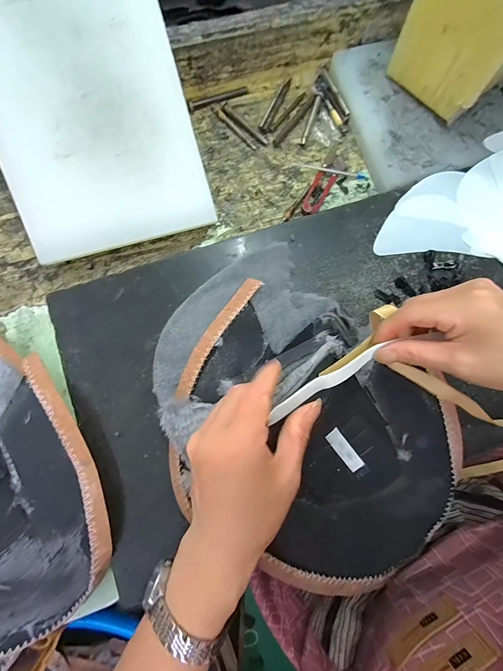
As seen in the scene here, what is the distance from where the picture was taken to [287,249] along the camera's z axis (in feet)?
1.114

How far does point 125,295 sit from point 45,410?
13.1 centimetres

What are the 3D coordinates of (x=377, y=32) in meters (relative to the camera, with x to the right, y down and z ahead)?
(0.163, -0.390, 0.398)

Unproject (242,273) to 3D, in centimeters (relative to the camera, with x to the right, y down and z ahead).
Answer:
(-1.0, -6.5, 32.7)

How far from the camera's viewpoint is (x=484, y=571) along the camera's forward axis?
8.94 inches

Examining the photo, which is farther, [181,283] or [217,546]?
[181,283]

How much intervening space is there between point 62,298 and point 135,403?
0.134 m

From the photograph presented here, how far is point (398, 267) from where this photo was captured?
0.351 m

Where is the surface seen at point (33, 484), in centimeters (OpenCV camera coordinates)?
(-19.2, 13.1, 27.2)

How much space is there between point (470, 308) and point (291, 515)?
204 mm

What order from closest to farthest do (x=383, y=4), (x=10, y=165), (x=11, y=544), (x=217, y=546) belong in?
(x=217, y=546) < (x=11, y=544) < (x=10, y=165) < (x=383, y=4)

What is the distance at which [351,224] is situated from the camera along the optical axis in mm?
360

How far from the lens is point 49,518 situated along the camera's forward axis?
0.267 meters

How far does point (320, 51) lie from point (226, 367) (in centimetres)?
43.4

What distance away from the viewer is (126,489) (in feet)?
0.948

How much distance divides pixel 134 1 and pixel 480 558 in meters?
0.584

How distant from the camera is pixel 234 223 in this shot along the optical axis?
381 mm

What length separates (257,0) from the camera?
1.877 feet

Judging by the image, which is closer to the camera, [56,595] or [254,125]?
[56,595]

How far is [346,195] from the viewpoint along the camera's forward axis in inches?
15.70

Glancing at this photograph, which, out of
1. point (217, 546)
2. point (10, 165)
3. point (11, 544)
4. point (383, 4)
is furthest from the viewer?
point (383, 4)

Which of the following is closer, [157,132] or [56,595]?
[56,595]

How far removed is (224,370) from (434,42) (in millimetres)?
423
